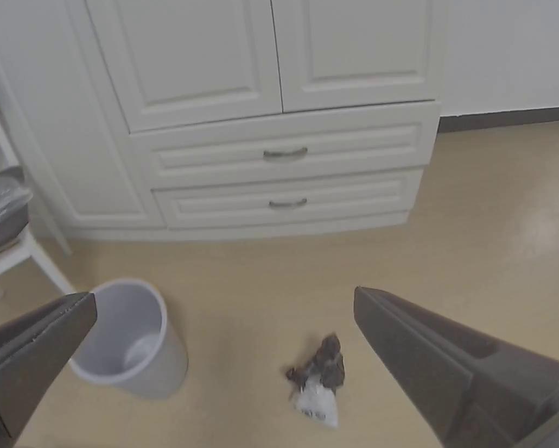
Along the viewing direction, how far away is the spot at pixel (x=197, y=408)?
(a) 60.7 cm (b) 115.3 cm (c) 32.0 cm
a
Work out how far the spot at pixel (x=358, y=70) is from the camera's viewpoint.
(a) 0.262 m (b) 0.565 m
b
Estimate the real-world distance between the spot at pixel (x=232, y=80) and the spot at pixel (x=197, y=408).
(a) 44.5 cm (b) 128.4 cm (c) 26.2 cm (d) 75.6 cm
d
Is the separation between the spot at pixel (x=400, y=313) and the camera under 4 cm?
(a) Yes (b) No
b
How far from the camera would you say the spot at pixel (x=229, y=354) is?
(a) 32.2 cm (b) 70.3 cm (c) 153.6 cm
b
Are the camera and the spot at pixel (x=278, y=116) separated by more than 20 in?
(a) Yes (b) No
a
